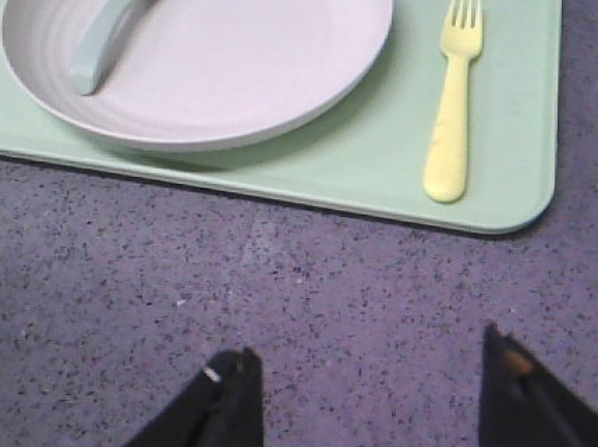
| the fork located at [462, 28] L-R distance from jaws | 6 cm to the right |
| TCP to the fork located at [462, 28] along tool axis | 34 cm |
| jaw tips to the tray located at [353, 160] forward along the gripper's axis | 25 cm |
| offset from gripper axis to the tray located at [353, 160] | 1 cm to the left / 3 cm down |
